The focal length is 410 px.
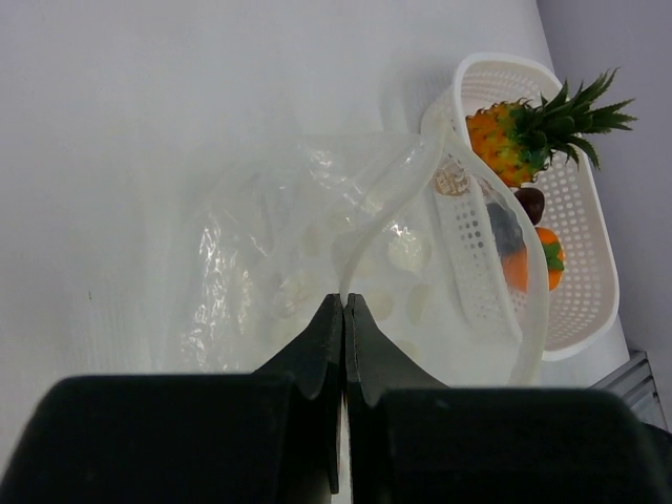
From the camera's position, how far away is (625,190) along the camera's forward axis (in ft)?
2.25

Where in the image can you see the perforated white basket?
(578, 210)

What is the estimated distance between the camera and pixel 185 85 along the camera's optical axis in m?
0.36

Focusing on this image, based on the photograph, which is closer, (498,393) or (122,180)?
(498,393)

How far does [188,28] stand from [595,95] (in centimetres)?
39.0

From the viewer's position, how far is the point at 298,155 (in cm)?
41.2

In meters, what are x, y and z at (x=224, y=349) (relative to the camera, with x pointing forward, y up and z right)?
(0.342, -0.080, -0.098)

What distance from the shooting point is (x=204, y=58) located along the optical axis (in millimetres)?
378

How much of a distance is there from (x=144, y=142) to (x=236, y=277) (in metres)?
0.14

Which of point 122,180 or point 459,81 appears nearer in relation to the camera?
point 122,180

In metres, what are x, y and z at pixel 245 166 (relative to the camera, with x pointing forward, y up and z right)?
(0.382, 0.080, -0.090)

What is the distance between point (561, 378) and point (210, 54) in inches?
23.82

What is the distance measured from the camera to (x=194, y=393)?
3.4 cm

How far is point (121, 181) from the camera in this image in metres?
0.32

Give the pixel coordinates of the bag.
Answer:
(305, 264)

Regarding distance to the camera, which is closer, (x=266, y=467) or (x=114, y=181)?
(x=266, y=467)

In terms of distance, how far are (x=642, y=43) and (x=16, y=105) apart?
32.12 inches

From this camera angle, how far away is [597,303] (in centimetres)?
53.6

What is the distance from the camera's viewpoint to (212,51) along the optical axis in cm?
38.3
